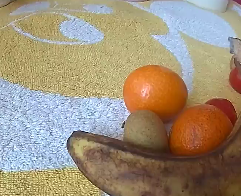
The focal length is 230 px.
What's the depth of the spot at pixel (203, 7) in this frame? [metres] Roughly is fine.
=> About 0.40 m
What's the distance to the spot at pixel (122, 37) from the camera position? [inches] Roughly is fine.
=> About 10 in
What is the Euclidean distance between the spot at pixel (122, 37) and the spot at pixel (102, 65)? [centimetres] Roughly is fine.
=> About 6 cm
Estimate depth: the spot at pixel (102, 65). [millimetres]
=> About 199 mm
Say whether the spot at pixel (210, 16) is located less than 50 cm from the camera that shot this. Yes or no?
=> Yes
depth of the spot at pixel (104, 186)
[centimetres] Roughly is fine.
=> About 9 cm
